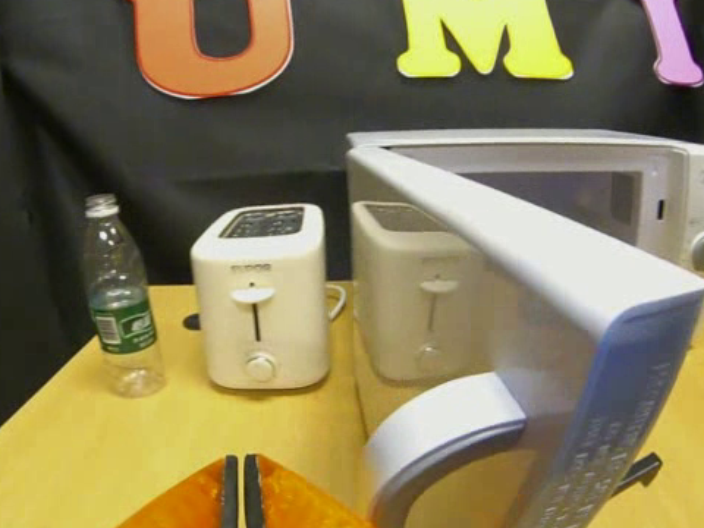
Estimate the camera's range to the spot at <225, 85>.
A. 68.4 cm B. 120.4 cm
A
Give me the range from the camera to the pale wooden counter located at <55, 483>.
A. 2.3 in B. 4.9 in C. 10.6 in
C
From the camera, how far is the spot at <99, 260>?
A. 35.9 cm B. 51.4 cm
A
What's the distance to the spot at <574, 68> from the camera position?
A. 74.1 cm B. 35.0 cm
A
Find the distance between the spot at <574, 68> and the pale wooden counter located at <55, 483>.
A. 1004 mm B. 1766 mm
A
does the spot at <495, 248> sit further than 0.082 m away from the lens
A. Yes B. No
A
